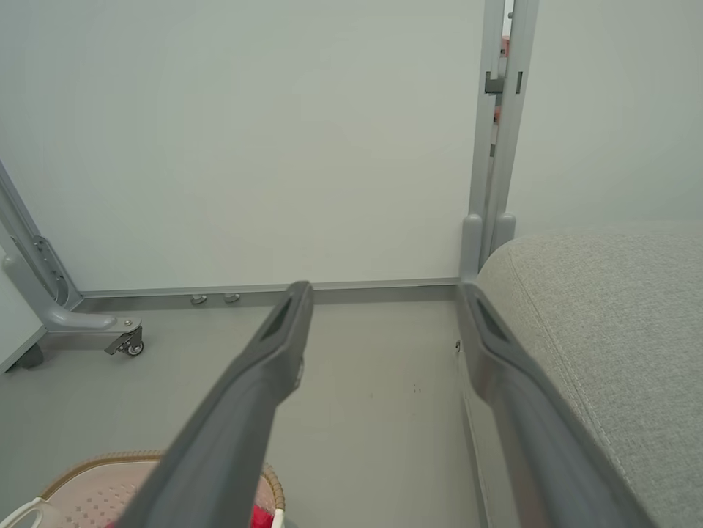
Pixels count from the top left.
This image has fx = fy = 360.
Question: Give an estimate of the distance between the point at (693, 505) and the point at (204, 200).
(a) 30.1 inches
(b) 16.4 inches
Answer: a

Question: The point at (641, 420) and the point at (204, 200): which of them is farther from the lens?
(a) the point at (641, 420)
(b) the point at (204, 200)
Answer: b

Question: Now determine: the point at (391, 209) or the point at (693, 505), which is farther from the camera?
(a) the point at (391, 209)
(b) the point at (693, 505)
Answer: a

